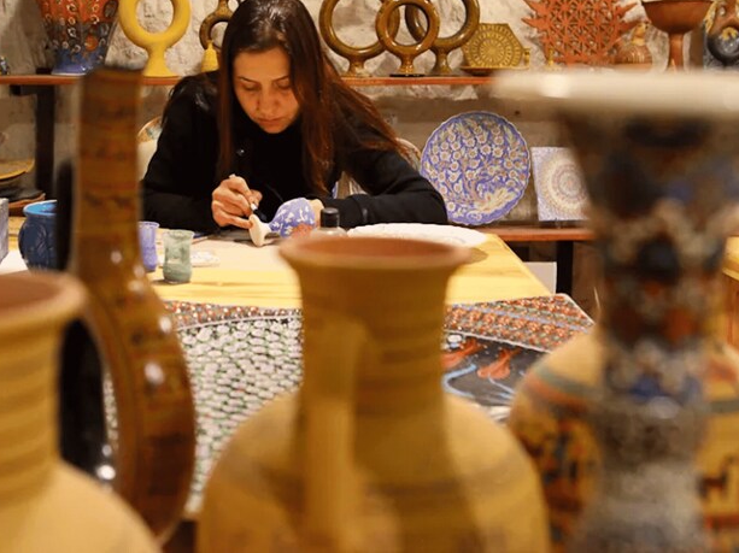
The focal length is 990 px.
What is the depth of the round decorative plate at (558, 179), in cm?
352.3
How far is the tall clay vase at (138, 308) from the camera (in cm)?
65.1
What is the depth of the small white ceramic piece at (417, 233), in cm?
198.6
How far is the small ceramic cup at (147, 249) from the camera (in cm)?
172.2
